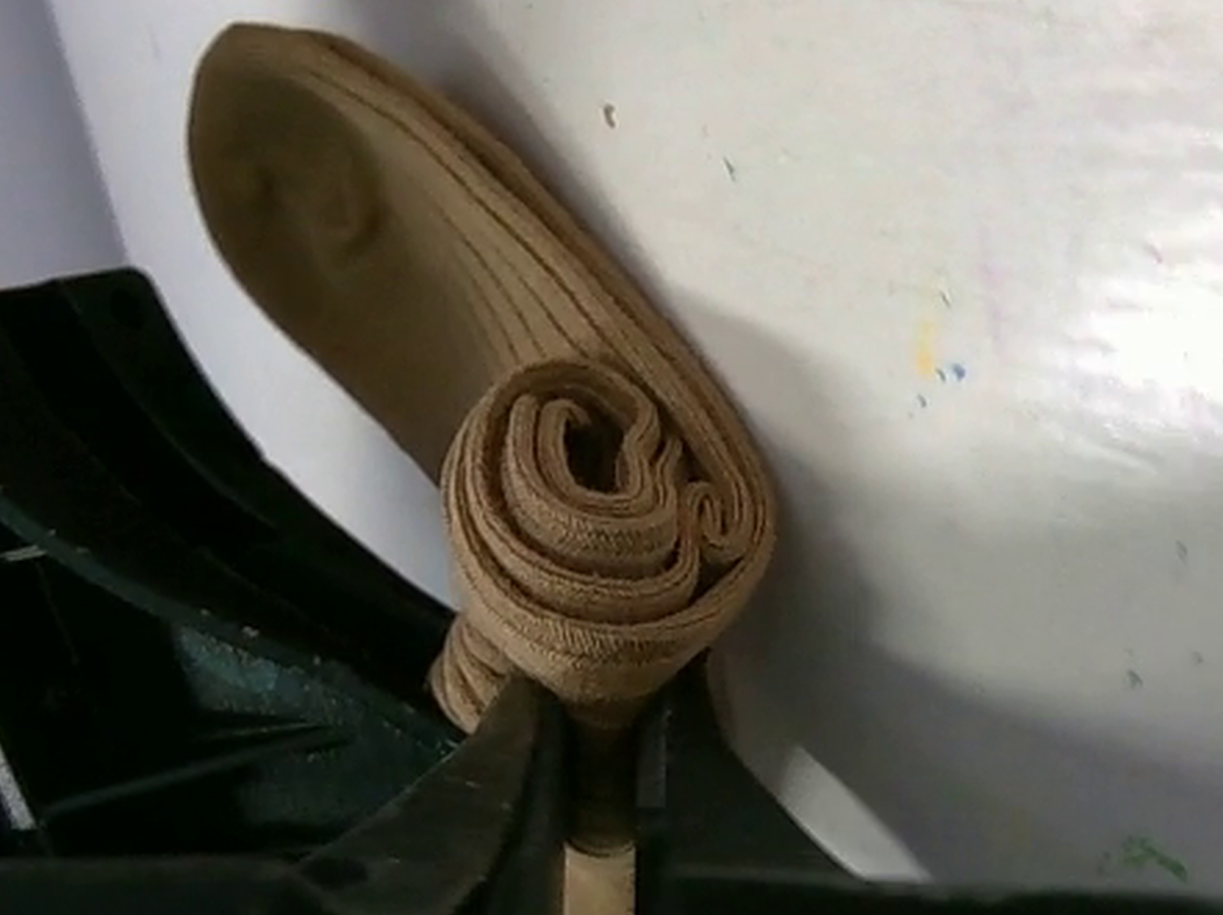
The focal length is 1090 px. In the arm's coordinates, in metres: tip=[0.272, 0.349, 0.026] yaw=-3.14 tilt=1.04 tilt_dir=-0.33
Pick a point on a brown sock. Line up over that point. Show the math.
Brown sock: pixel (384, 228)
Where the gripper would land: (709, 632)
Error right in the picture ~ -0.072 m
Error up in the picture ~ 0.041 m
Picture right, in the arm's axes = (cos(yaw), sin(yaw)) = (cos(-3.14), sin(-3.14)) = (-1.000, -0.002)
Picture up, in the arm's axes = (-sin(yaw), cos(yaw)) = (0.002, -1.000)
Move = error right * picture right + error up * picture up = -0.072 * (-1.000, -0.002) + 0.041 * (0.002, -1.000) = (0.072, -0.041) m
Target = tip + move = (0.272, 0.349) + (0.072, -0.041) = (0.344, 0.308) m
Length of the move = sqrt(0.072**2 + (-0.041)**2) = 0.083 m
Already lined up (within 0.02 m)? 0.083 >= 0.02, so no
